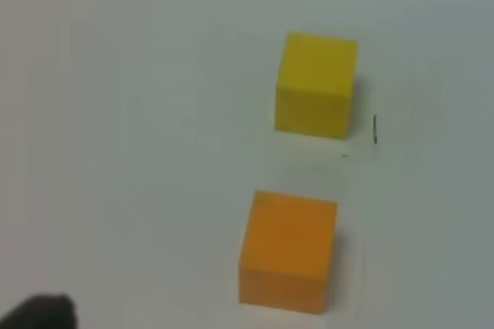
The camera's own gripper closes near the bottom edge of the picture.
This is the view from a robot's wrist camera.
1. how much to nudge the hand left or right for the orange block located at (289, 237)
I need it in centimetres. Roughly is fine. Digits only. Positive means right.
-1
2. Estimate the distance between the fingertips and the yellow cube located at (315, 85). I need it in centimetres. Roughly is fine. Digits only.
31
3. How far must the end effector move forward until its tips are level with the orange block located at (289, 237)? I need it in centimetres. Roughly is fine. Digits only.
22
